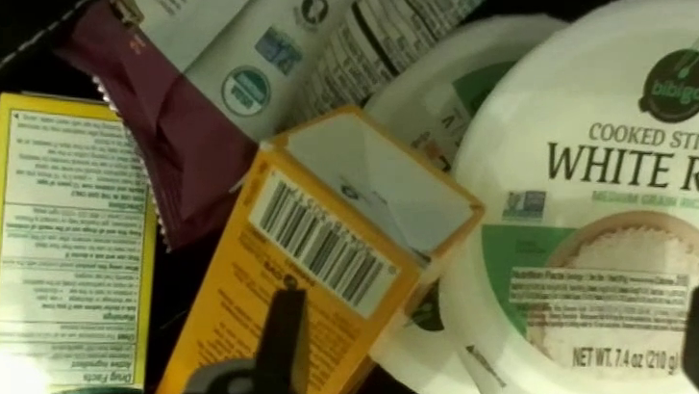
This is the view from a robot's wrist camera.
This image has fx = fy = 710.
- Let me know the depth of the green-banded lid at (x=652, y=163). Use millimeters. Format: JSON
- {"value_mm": 212}
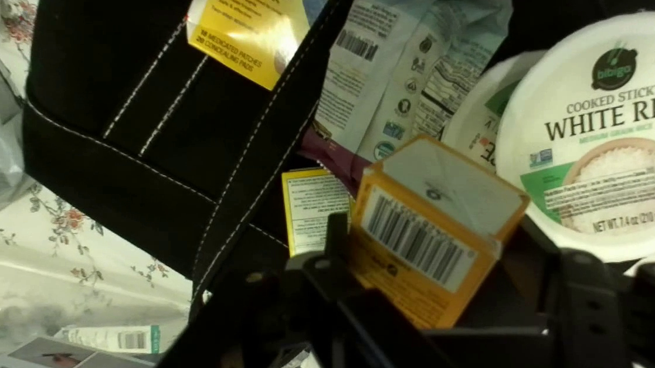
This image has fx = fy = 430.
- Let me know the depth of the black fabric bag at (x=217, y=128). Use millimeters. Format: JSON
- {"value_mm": 307}
